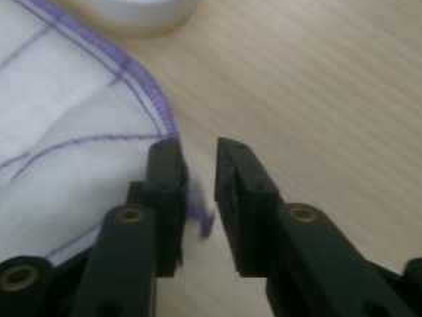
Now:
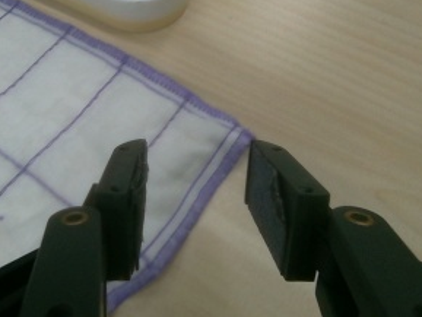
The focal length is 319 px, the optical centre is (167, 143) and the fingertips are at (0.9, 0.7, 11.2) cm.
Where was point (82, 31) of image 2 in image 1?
[77, 19]
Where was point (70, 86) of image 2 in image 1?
[56, 92]
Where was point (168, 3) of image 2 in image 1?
[172, 8]
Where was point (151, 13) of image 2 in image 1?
[150, 18]
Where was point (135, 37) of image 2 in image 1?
[128, 43]
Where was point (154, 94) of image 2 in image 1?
[144, 114]
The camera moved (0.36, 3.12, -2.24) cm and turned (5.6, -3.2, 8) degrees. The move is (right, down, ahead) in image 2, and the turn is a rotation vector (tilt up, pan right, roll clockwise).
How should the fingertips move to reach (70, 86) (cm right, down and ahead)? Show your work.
In image 1: (56, 92)
Lens distortion: small
With the camera's turn undone = (56, 92) rotated by (-5.6, 3.2, -8) degrees = (73, 138)
Shift in y = 138 − 86 = 52 px
Pixels from centre = 138 − 143 = -5 px
Depth = (focal length × move down − pixels from centre × move ahead) ÷ shift = (319 × 3.12 − (-5) × (-2.24)) ÷ 52 = (995.28 − 11.2) ÷ 52 = 984.08 ÷ 52 = 18.9 cm
Right of the camera = (x − centre x) × depth ÷ focal length = (70 − 167) × 18.9 ÷ 319 = -5.7 cm
Down from the camera = (y − centre y) × depth ÷ focal length = (86 − 143) × 18.9 ÷ 319 = -3.4 cm
Offset = (right, down, depth) − fingertips = (-5.7, -3.4, 18.9) − (0.9, 0.7, 11.2) = (-6.6, -4.1, 7.7) cm
Between the fingers? no
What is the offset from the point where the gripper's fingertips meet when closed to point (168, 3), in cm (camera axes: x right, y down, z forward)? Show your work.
In image 1: (172, 8)
Lens distortion: small
With the camera's turn undone = (172, 8) rotated by (-5.6, 3.2, -8) degrees = (173, 43)
Shift in y = 43 − 3 = 40 px
Pixels from centre = 43 − 143 = -100 px
Depth = (focal length × move down − pixels from centre × move ahead) ÷ shift = (319 × 3.12 − (-100) × (-2.24)) ÷ 40 = (995.28 − 224) ÷ 40 = 771.28 ÷ 40 = 19.3 cm
Right of the camera = (x − centre x) × depth ÷ focal length = (168 − 167) × 19.3 ÷ 319 = 0.1 cm
Down from the camera = (y − centre y) × depth ÷ focal length = (3 − 143) × 19.3 ÷ 319 = -8.5 cm
Offset = (right, down, depth) − fingertips = (0.1, -8.5, 19.3) − (0.9, 0.7, 11.2) = (-0.8, -9.2, 8.1) cm
Between the fingers? no
